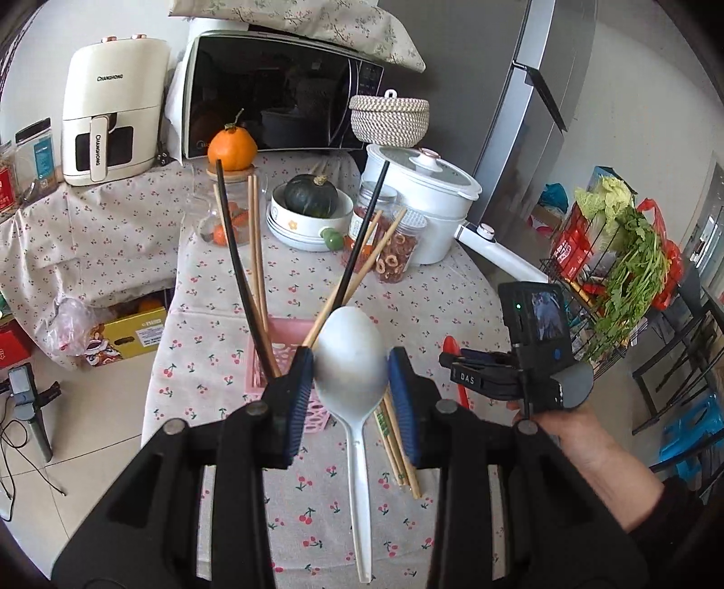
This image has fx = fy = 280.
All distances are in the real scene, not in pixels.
distance pixel (551, 186) to pixel (273, 250): 104 inches
farther target (pixel (551, 186), pixel (534, 449)): pixel (551, 186)
depth of pixel (122, 288): 17 inches
pixel (261, 266) depth estimate: 9 inches
distance pixel (122, 288) to pixel (319, 241): 17 inches
depth of pixel (507, 424): 12 inches
pixel (273, 250) z-depth: 18 inches
